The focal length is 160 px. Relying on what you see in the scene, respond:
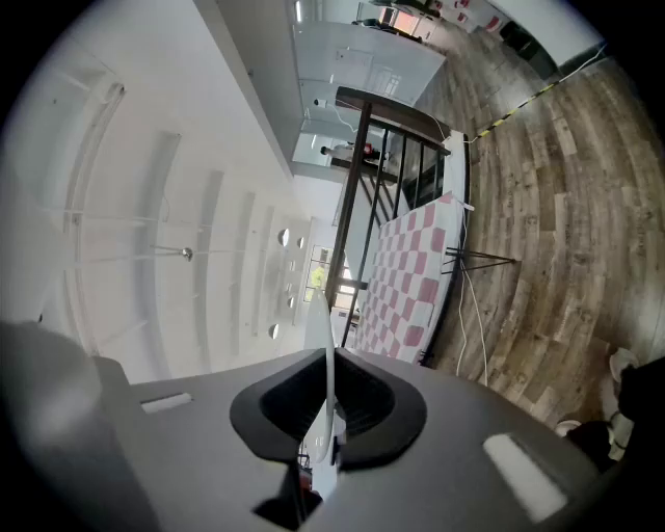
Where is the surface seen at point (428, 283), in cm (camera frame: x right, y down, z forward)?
(33.3, 4.9, 50.5)

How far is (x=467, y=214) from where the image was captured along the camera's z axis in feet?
3.546

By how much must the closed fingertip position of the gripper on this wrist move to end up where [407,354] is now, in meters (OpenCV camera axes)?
(0.295, 0.279, 0.431)

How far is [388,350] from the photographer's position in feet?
2.090

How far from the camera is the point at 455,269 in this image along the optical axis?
111.5cm

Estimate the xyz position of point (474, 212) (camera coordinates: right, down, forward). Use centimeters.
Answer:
(115.8, -46.9, 100.5)

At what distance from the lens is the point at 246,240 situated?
4.384 metres

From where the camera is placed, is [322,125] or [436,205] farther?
[322,125]

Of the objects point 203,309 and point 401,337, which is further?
point 203,309

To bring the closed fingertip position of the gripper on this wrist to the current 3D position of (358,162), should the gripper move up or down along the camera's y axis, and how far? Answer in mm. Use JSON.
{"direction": "up", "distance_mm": 908}

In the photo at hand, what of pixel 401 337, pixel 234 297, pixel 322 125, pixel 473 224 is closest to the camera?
pixel 401 337

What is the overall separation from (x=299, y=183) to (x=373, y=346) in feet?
13.346

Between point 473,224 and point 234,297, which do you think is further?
point 234,297

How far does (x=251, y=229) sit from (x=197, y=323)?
3.092 meters

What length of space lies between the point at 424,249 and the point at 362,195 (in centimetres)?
238.0

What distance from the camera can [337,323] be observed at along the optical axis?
7550mm

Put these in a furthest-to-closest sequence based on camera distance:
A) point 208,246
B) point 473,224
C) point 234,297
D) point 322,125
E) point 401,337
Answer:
point 234,297
point 322,125
point 208,246
point 473,224
point 401,337

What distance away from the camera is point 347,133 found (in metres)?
3.369

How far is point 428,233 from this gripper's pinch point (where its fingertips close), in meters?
0.577

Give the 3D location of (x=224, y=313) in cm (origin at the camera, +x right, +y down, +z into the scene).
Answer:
(-318.6, 129.0, 401.5)

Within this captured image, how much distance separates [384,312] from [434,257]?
0.385 meters

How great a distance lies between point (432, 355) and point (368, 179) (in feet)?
9.103

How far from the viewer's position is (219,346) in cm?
377.4

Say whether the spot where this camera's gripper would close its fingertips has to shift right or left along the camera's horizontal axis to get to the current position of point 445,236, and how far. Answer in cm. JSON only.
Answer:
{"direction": "right", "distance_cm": 40.0}

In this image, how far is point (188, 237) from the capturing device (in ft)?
7.927

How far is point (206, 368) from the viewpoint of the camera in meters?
3.161

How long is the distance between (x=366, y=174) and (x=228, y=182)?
3.112 meters
